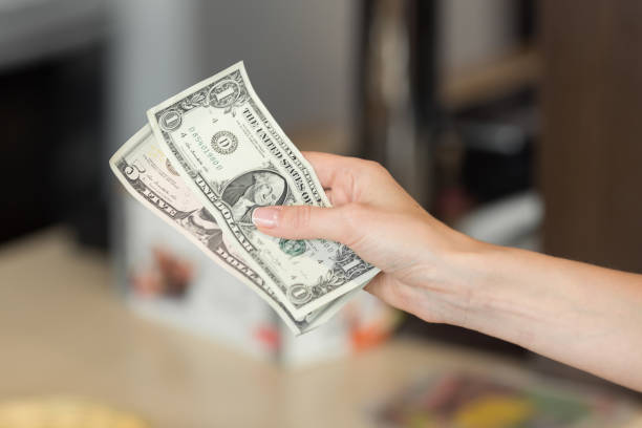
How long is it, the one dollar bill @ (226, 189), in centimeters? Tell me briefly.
Judging from the image, the one dollar bill @ (226, 189) is about 15.8 cm long.

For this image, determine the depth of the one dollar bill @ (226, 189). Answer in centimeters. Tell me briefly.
Seen from the camera, the one dollar bill @ (226, 189) lies at a depth of 80.0 cm.

